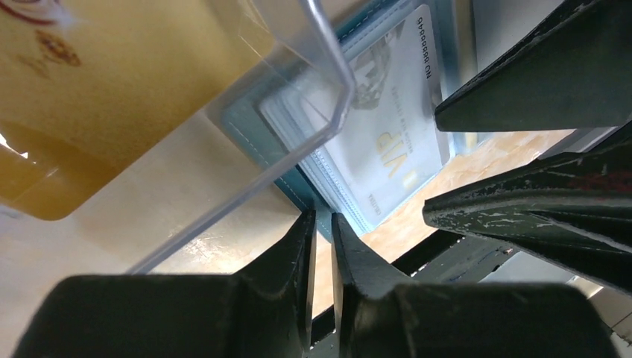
1. How much is the distance from the spot at (94, 85) to the spot at (569, 144)? Measure in inches. Leave out the unit.
11.9
2. Find how much deeper the spot at (430, 261) is than the spot at (229, 147) in this image. Measure in inches. Leave out the unit.
5.9
3. Less than 6 inches between the lens and the spot at (569, 144)? Write 1 for yes and 0 for no.
0
4. Where along the depth axis is the spot at (29, 211), counting from the camera? Measure in inches. Leave out the unit.
3.7
5. What distance is there between the spot at (29, 211) and the spot at (430, 261)? Measure in inches. Leave out the unit.
9.8
